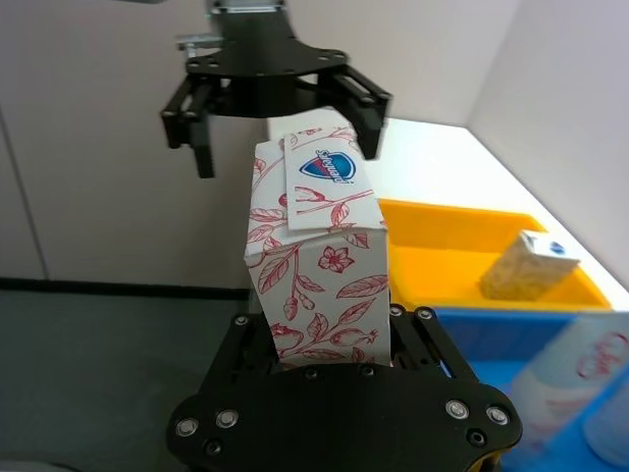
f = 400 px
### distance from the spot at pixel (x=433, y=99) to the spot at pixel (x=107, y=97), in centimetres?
71.9 cm

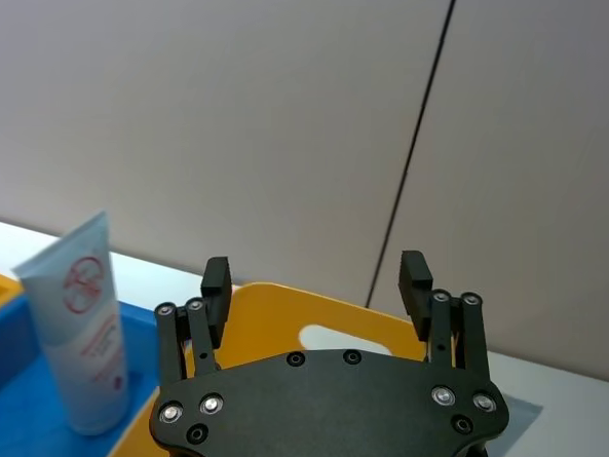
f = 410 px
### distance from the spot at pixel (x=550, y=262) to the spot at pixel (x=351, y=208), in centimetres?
20.4 cm

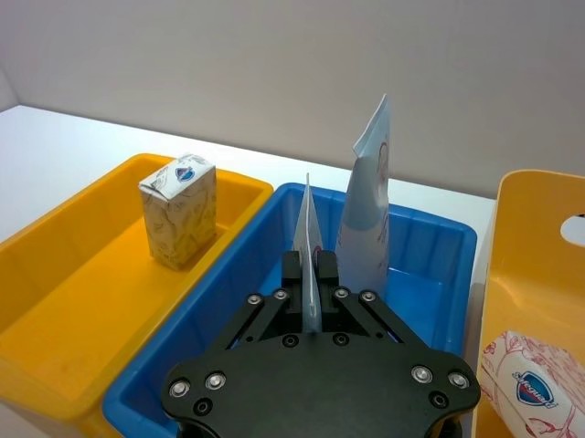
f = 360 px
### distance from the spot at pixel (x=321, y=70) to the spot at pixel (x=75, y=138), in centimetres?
42.4 cm

